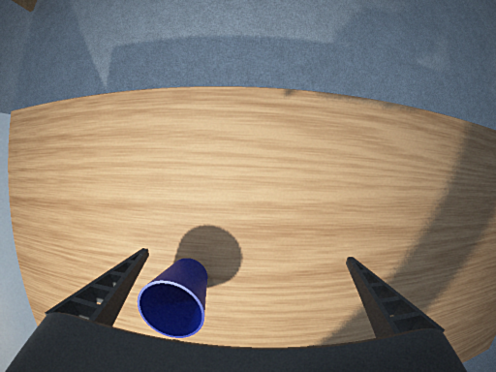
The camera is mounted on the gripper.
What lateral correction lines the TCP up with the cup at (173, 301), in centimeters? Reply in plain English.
Seen from the wrist camera, the cup at (173, 301) is offset from the fingertips by 11.0 centimeters left.
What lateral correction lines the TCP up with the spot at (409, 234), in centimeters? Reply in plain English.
Seen from the wrist camera, the spot at (409, 234) is offset from the fingertips by 26.6 centimeters right.
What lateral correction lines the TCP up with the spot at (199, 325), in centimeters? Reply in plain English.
Seen from the wrist camera, the spot at (199, 325) is offset from the fingertips by 5.9 centimeters left.
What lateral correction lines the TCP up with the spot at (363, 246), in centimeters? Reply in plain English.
Seen from the wrist camera, the spot at (363, 246) is offset from the fingertips by 17.6 centimeters right.
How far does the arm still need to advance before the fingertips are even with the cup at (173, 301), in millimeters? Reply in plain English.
The approach-axis offset between the TCP and the cup at (173, 301) is 140 millimeters.
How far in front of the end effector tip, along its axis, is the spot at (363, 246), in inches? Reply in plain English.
Counting only the direction the gripper points, the spot at (363, 246) is ahead of the jaw tips by 7.9 inches.
